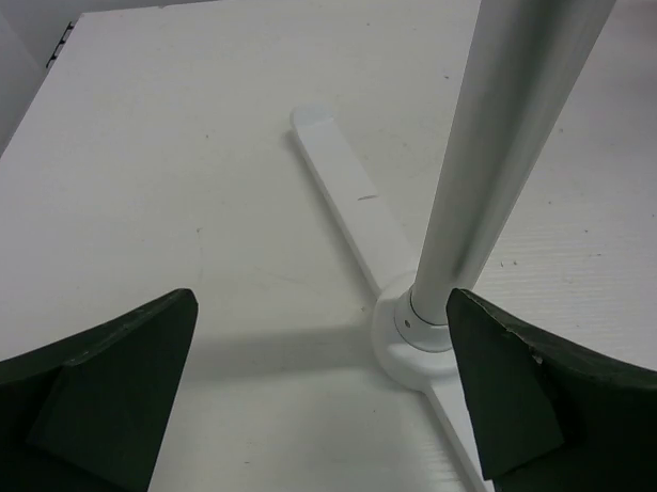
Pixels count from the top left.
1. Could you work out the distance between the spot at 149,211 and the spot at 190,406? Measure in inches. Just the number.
5.9
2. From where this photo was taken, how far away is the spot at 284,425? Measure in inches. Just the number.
8.3
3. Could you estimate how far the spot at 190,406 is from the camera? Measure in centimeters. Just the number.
22.1
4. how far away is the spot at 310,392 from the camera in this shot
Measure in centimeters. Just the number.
21.9
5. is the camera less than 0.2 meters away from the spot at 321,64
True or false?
false
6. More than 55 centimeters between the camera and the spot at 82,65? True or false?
false
